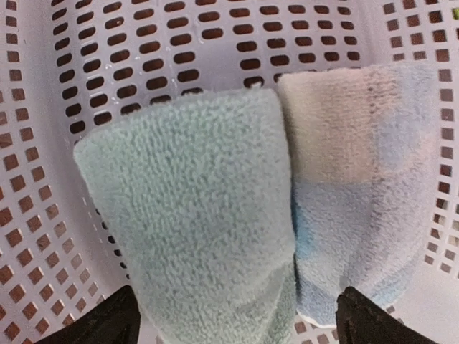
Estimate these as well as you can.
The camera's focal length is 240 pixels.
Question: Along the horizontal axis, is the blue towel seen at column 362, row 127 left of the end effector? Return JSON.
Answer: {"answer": false}

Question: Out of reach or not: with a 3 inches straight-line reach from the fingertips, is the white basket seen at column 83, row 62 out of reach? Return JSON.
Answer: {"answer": true}

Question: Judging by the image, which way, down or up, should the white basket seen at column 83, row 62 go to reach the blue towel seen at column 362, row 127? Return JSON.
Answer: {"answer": "down"}

